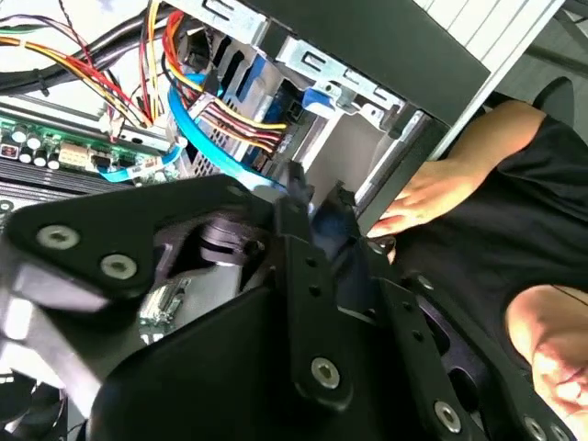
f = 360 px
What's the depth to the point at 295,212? 11.8 centimetres
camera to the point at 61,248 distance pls 6.5 centimetres
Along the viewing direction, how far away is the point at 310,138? 21.2 centimetres
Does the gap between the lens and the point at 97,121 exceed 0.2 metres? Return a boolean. true
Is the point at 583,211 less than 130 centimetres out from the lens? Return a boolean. true
